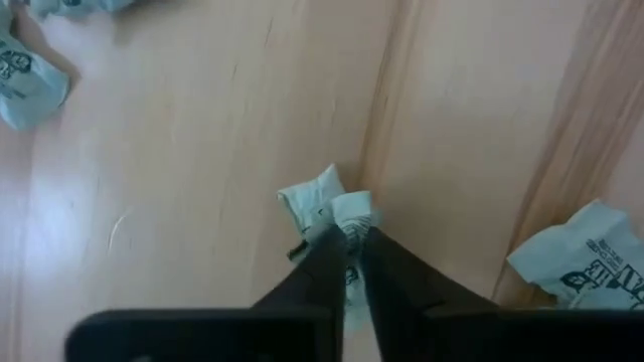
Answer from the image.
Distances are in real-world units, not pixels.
As the crow flies, pixel [569, 191] to pixel [308, 107] is 9 centimetres.
The range from the camera to pixel [275, 14] is 11 centimetres.
The distance between the lens and pixel [540, 53] is 10 centimetres.
Pixel [393, 37] lies at roughly 11 centimetres from the camera.
The image puts pixel [301, 178] at a depth of 12 centimetres.
Along the camera's viewing axis, pixel [308, 107] is 11 centimetres out.
The Euclidean distance from pixel [622, 66] to pixel [275, 14] measures 11 centimetres.
